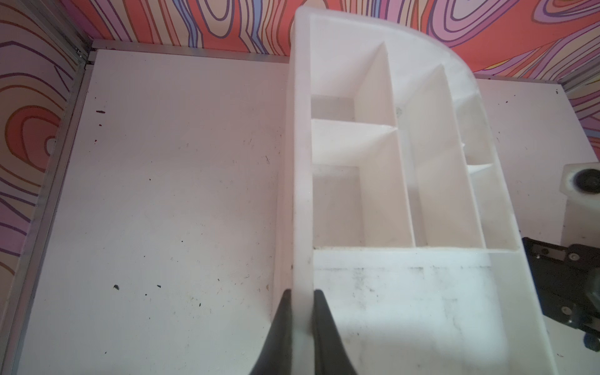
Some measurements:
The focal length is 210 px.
How far away along the pointing direction is the white compartmented organizer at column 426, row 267 from the gripper fingertips? Measure in inches. -> 2.0 inches
So if I just push forward from here, do I pass within 2 inches of the white compartmented organizer? True or false? -> false
